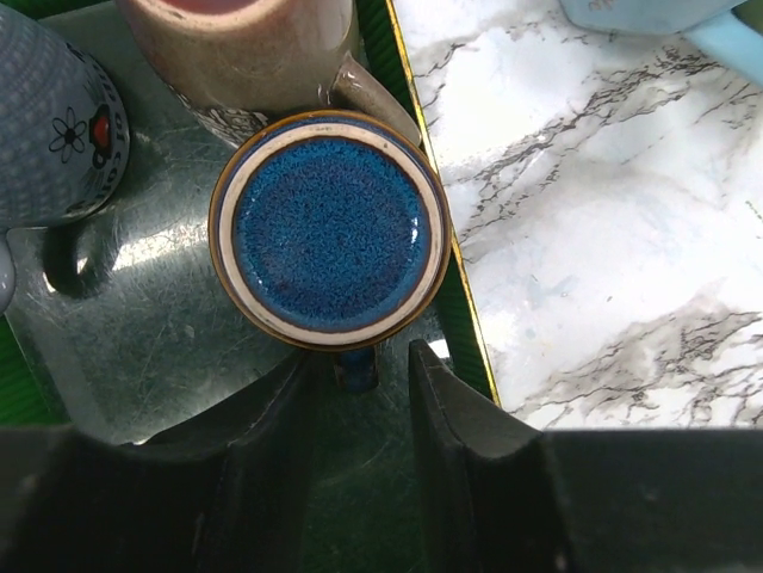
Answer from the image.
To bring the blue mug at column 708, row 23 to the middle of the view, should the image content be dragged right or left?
left

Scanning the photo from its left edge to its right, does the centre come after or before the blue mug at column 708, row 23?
before

